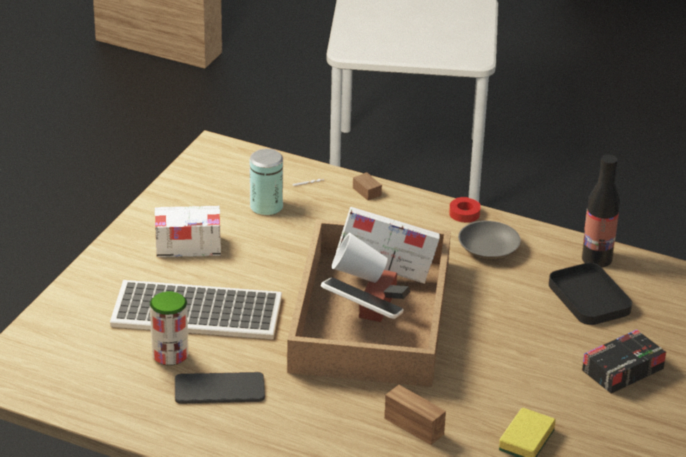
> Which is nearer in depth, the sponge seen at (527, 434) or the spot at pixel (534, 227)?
sponge seen at (527, 434)
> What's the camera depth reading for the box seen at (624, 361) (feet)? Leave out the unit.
11.0
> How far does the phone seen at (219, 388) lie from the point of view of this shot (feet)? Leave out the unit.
10.9
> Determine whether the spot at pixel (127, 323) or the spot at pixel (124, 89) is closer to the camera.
spot at pixel (127, 323)
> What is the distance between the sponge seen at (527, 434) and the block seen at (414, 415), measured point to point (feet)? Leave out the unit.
0.6
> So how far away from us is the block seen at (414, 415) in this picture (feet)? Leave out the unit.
10.5
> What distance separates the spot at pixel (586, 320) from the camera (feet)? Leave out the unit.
11.5
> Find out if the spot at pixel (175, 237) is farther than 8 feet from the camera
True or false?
True
